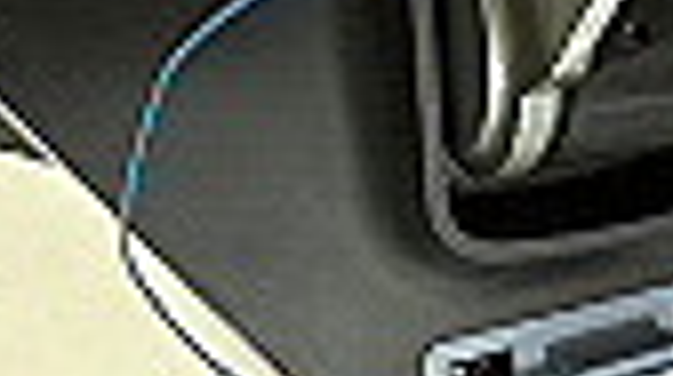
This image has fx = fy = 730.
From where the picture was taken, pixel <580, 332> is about 16.1 in away.
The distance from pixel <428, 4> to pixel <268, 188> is 4.6 in.
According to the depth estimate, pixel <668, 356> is 15.5 in from the camera.
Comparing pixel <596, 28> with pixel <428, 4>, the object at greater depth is pixel <428, 4>.
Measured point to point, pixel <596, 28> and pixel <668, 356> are 8.9 in apart.
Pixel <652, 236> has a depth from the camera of 16.0 in.
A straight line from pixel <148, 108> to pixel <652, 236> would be 11.2 in long.
